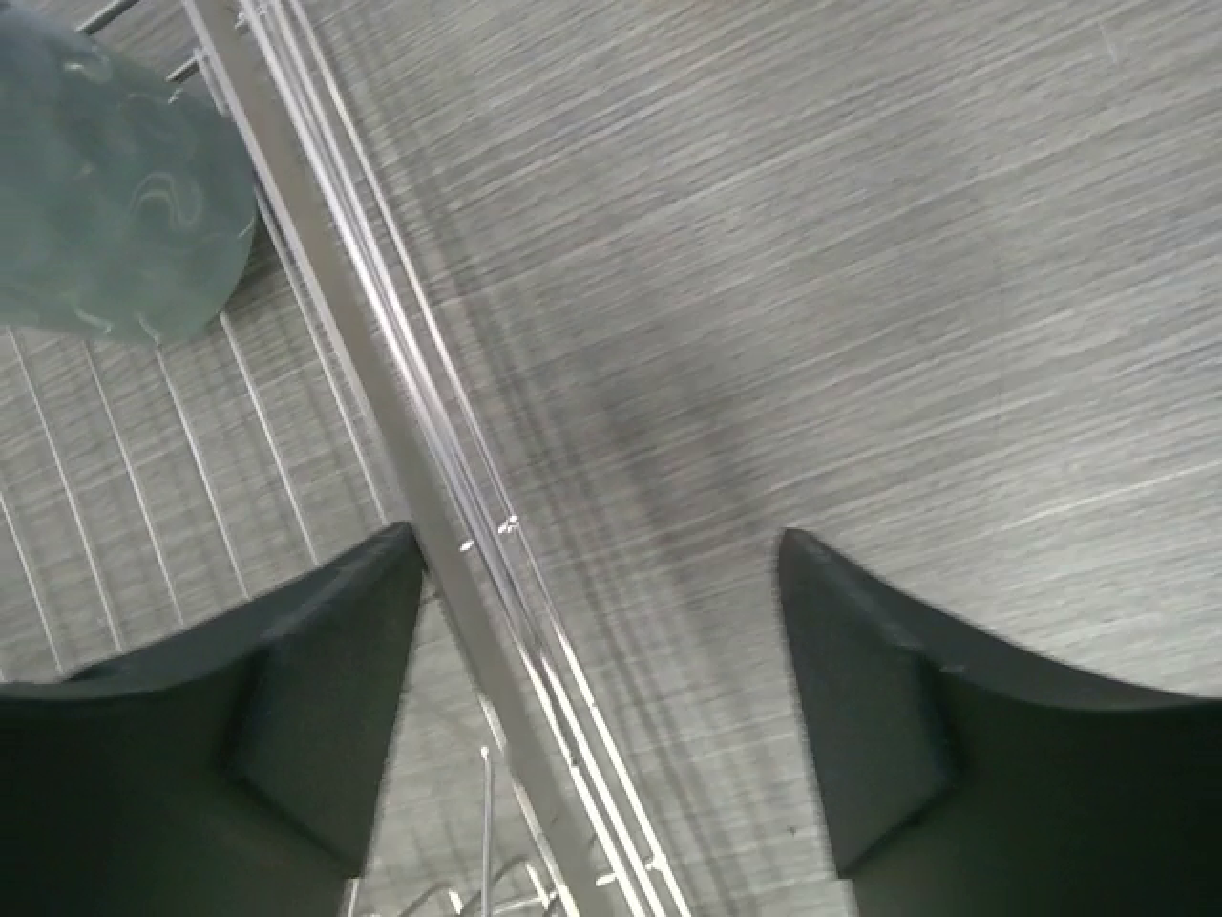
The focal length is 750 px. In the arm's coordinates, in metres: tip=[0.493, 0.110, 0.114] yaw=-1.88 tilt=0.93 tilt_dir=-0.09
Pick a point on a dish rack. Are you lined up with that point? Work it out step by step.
Dish rack: at (384, 371)
Spot straight below the gripper: (688, 521)
Offset right in the image ≈ -0.108 m
Offset up in the image ≈ 0.051 m
Image right, in the arm's axes = (cos(yaw), sin(yaw)) = (cos(-1.88), sin(-1.88)) = (-0.304, -0.953)
Image up, in the arm's axes = (-sin(yaw), cos(yaw)) = (0.953, -0.304)
Move = offset right × image right + offset up × image up = -0.108 × (-0.304, -0.953) + 0.051 × (0.953, -0.304) = (0.081, 0.087) m
Target = tip + move = (0.493, 0.110) + (0.081, 0.087) = (0.574, 0.197) m
Distance to move = √(0.081² + 0.087²) = 0.119 m
Lined up (within 0.02 m)? 0.119 ≥ 0.02, so no
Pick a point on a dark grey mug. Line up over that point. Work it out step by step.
Dark grey mug: at (128, 211)
Spot straight below the gripper: (688, 521)
Offset right in the image ≈ -0.141 m
Offset up in the image ≈ 0.086 m
Image right, in the arm's axes = (cos(yaw), sin(yaw)) = (cos(-1.88), sin(-1.88)) = (-0.304, -0.953)
Image up, in the arm's axes = (-sin(yaw), cos(yaw)) = (0.953, -0.304)
Move = offset right × image right + offset up × image up = -0.141 × (-0.304, -0.953) + 0.086 × (0.953, -0.304) = (0.125, 0.108) m
Target = tip + move = (0.493, 0.110) + (0.125, 0.108) = (0.618, 0.218) m
Distance to move = √(0.125² + 0.108²) = 0.165 m
Already lined up (within 0.02 m)? 0.165 ≥ 0.02, so no
